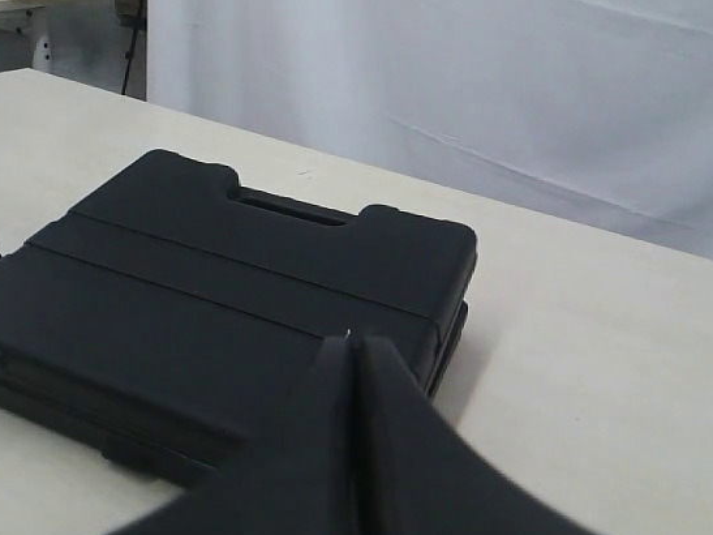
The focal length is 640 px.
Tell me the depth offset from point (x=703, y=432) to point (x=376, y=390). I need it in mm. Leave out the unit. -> -317
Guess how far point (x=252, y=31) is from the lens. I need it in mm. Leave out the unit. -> 1061
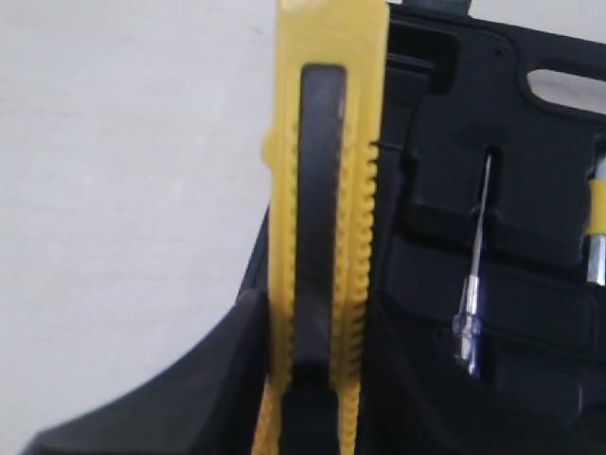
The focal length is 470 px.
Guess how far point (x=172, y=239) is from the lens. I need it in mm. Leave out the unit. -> 203
